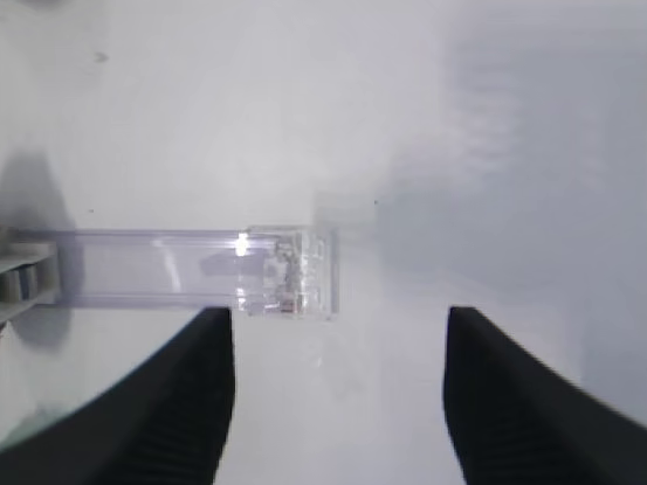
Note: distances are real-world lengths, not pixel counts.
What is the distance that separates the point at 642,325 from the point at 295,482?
0.535ft

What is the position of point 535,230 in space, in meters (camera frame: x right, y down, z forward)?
(0.084, -0.005, 0.225)

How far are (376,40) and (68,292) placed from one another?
0.556 ft

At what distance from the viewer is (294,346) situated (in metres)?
0.249

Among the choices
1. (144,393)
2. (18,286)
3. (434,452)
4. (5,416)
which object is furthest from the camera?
(5,416)

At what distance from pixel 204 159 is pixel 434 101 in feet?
0.314

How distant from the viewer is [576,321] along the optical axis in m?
0.231

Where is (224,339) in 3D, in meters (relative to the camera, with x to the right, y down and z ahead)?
(-0.019, 0.019, 0.111)

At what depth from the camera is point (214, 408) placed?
10.7cm

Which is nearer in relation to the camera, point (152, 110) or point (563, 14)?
point (563, 14)

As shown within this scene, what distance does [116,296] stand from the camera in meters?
0.253

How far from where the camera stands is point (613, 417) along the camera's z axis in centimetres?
7.6

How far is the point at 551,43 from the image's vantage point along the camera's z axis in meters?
0.210

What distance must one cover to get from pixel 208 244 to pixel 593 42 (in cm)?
17.0

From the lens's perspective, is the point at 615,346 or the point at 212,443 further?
the point at 615,346

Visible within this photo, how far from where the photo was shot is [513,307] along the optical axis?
0.766ft

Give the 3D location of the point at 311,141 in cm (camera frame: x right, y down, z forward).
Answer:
(-0.5, -4.1, 22.9)

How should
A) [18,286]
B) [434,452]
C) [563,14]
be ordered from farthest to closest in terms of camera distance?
[434,452], [18,286], [563,14]

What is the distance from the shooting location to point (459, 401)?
10.9 cm

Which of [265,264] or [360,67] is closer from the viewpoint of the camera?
[360,67]

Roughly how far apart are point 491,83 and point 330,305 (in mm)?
110

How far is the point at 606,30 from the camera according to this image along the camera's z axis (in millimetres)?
207
